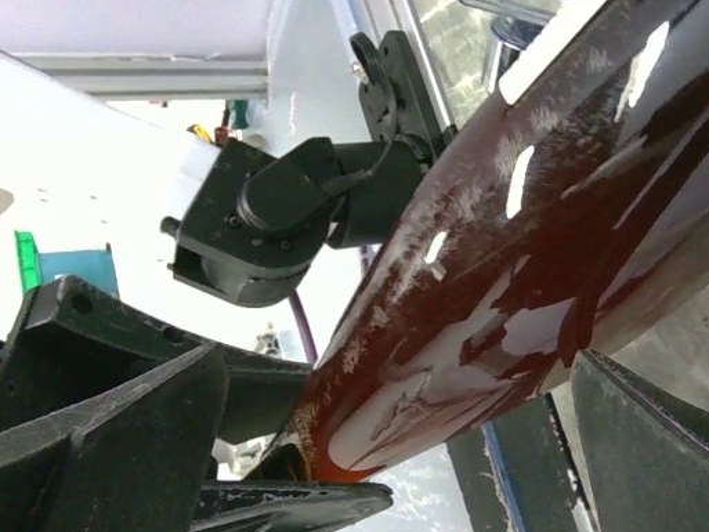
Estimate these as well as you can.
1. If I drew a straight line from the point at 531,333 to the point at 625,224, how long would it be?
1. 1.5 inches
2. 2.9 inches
1.
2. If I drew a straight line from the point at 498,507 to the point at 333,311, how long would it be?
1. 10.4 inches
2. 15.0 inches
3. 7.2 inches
1.
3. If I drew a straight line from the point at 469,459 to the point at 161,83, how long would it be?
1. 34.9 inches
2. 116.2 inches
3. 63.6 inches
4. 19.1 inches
4.
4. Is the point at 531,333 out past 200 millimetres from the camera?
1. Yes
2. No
2.
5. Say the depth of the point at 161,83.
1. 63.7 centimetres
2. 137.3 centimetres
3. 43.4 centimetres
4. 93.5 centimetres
1.
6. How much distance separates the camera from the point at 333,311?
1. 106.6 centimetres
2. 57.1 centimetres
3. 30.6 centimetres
2.
